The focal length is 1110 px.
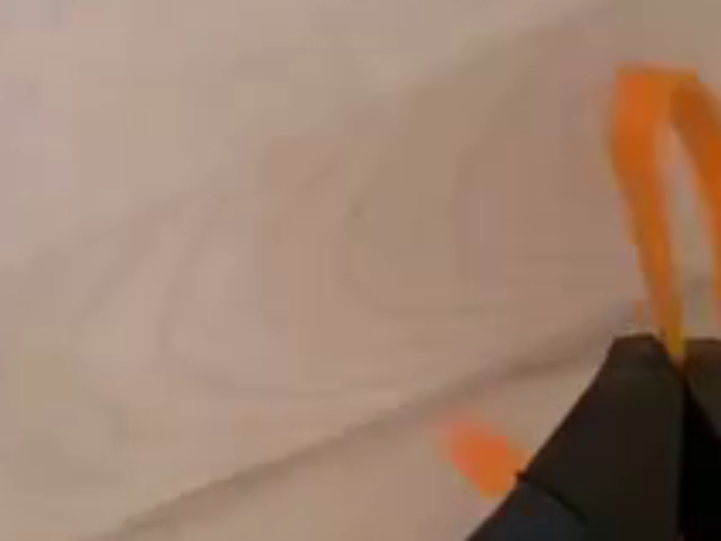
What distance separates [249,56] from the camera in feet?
0.605

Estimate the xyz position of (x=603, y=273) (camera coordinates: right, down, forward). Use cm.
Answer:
(4.1, 0.1, 18.1)

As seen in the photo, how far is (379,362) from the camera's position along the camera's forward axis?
19.0 cm

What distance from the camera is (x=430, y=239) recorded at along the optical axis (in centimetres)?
18.5

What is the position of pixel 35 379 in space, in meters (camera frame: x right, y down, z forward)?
(-0.053, 0.018, 0.200)

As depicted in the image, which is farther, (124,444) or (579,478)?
(124,444)

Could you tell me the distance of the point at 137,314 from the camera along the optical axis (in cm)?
19.5

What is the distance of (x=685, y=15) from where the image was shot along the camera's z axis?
17.1 cm

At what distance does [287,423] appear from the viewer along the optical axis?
7.65 inches

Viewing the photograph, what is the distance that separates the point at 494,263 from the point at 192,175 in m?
0.052

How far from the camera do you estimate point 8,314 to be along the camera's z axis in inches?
7.84

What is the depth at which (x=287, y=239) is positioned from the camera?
18.9cm

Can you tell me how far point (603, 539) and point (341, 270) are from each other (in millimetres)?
124

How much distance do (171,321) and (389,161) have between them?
0.150ft

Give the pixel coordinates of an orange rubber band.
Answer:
(685,202)

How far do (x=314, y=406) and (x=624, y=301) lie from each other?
0.055 m

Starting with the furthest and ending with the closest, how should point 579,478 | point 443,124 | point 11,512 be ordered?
point 11,512 → point 443,124 → point 579,478

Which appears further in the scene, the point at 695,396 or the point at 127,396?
the point at 127,396
